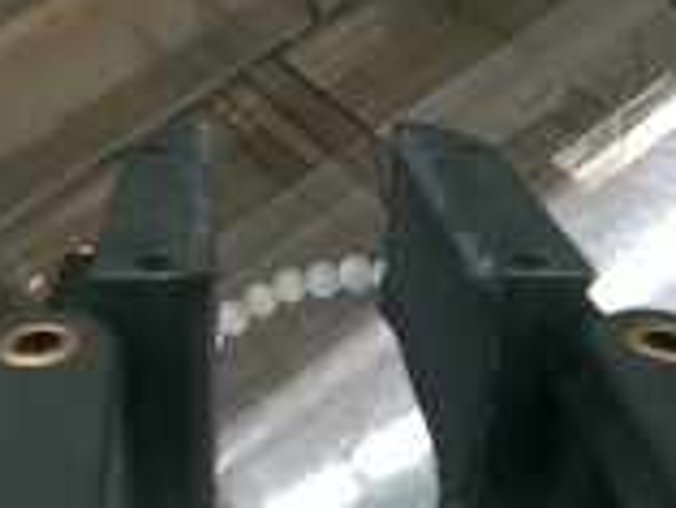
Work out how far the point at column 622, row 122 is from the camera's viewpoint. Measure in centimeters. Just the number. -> 21.6
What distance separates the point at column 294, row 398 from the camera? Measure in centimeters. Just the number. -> 19.3
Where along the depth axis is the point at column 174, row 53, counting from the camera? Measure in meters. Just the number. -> 0.142
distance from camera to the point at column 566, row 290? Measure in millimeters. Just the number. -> 82
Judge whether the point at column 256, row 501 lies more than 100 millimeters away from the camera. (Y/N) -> Y.
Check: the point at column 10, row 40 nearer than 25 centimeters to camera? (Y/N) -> Y.
